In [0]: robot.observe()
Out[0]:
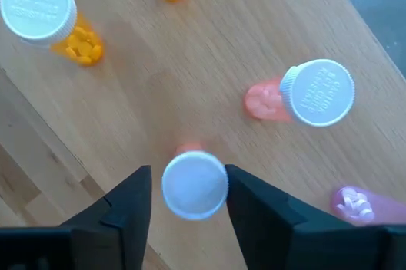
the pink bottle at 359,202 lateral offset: 0.109 meters to the right
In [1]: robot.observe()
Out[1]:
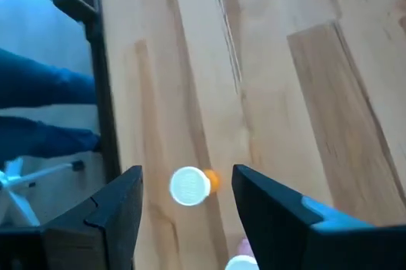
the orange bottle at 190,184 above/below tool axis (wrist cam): 0.038 meters down
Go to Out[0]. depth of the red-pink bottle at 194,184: 0.096 meters
